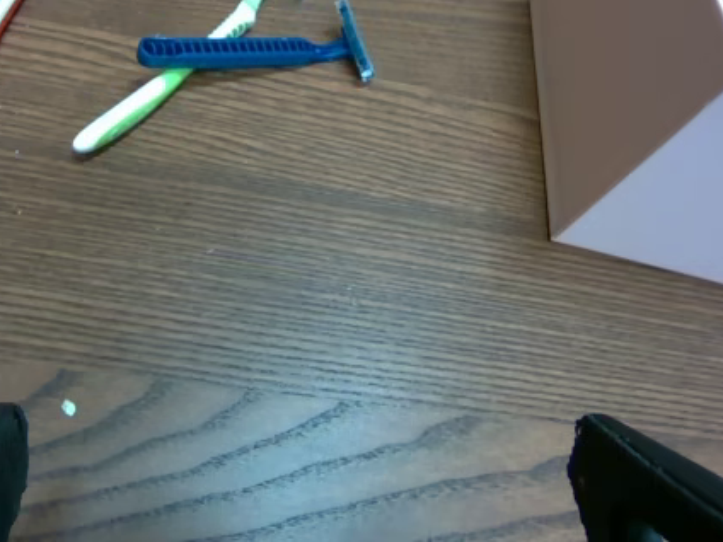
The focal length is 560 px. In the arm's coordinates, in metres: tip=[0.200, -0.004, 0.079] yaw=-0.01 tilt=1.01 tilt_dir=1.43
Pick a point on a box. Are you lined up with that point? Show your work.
Box: at (689, 19)
Where the gripper would land if lowered vertically: (242, 494)
Gap right in the image ≈ 0.143 m
Gap up in the image ≈ 0.150 m
Image right, in the arm's axes = (cos(yaw), sin(yaw)) = (cos(-0.01), sin(-0.01)) = (1.000, -0.010)
Image up, in the arm's axes = (-sin(yaw), cos(yaw)) = (0.010, 1.000)
Move = gap right × image right + gap up × image up = 0.143 × (1.000, -0.010) + 0.150 × (0.010, 1.000) = (0.144, 0.149) m
New position = tip + move = (0.200, -0.004) + (0.144, 0.149) = (0.344, 0.145) m
Distance to move = √(0.144² + 0.149²) = 0.207 m
Lined up (within 0.02 m)? 0.207 ≥ 0.02, so no
